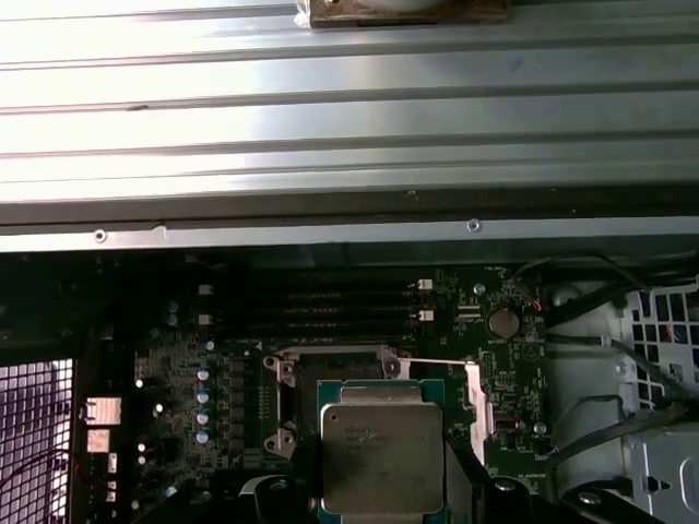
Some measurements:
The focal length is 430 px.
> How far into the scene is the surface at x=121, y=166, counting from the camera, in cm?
34.6 centimetres.
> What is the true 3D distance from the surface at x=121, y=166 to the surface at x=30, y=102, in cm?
10.1 centimetres.
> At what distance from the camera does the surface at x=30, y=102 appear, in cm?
35.7 centimetres.
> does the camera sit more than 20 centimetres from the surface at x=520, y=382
Yes.
